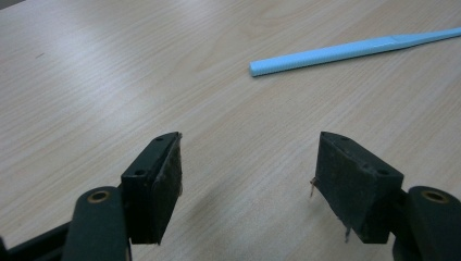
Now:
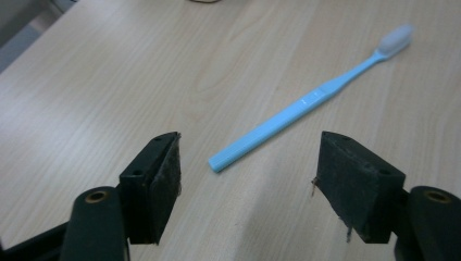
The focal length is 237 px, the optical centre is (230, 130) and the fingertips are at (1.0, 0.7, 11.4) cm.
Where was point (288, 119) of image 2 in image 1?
[346, 53]
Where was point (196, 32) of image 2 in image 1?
out of view
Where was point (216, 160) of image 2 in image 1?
[259, 64]
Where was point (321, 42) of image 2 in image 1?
[408, 8]
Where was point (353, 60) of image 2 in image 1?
[444, 24]
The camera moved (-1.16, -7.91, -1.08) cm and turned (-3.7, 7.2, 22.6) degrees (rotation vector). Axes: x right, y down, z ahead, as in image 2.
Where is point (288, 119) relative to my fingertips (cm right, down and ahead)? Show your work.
Match in image 1: (346, 53)
Lens distortion: small
Without the rotation = (346, 53) rotated by (3.7, -7.2, -22.6) degrees = (274, 7)
Shift in y = 7 - 119 = -112 px
Pixels from centre = 7 - 130 = -123 px
Depth = (focal length * move down - pixels from centre * move ahead) / shift = (237 * (-7.91) - (-123) * (-1.08)) / (-112) = (-1874.67 - 132.84) / (-112) = -2007.51 / (-112) = 17.9 cm
Right of the camera = (x - centre x) * depth / focal length = (288 - 230) * 17.9 / 237 = 4.4 cm
Down from the camera = (y - centre y) * depth / focal length = (119 - 130) * 17.9 / 237 = -0.8 cm
From the fingertips = (right, down, depth) - fingertips = (4.4, -0.8, 17.9) - (1.0, 0.7, 11.4) = (3.4, -1.5, 6.5) cm
Is that point where the fingertips would close? no
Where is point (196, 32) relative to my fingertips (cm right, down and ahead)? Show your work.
Match in image 1: out of view, so can't triangulate
Depth by eye: about 26.7 cm
Right of the camera: about -3.9 cm
Down from the camera: about -11.2 cm
From the fingertips = (right, down, depth) - fingertips = (-3.9, -11.2, 26.7) - (1.0, 0.7, 11.4) = (-4.9, -11.9, 15.3) cm
Is that point where the fingertips would close? no
